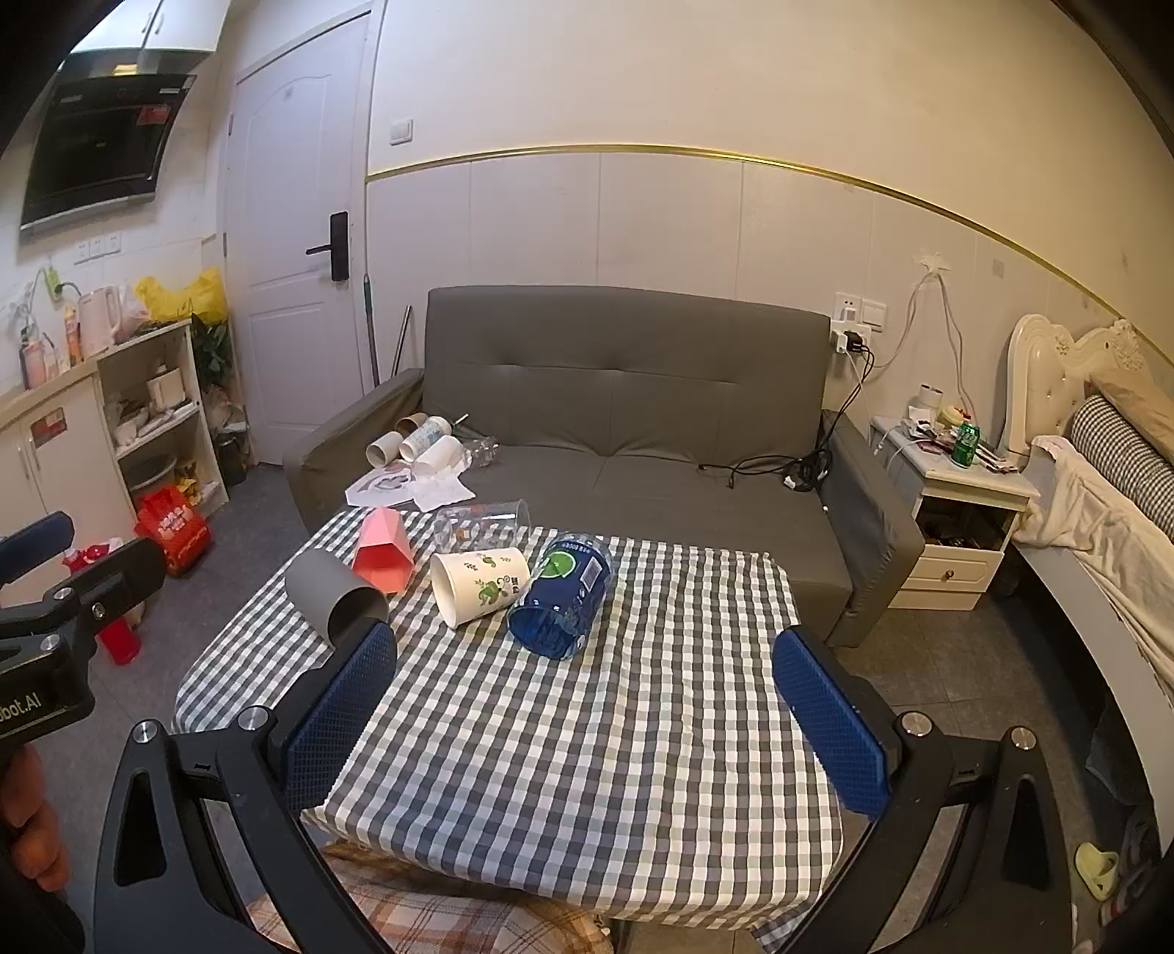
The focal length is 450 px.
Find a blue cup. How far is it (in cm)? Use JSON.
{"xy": [552, 617], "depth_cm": 36.2}
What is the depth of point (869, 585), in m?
0.76
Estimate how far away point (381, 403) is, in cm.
118.0
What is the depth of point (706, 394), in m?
1.16
